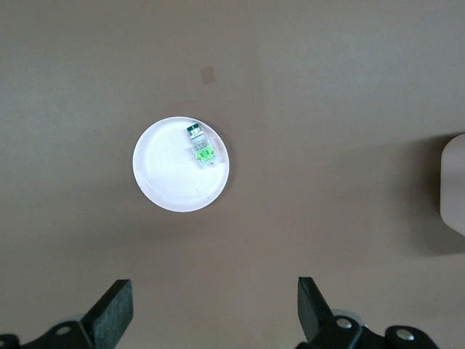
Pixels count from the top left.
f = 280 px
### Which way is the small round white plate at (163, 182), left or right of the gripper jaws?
Left, judging by the image.

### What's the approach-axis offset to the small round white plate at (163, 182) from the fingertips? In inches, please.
The small round white plate at (163, 182) is 15.7 inches ahead.

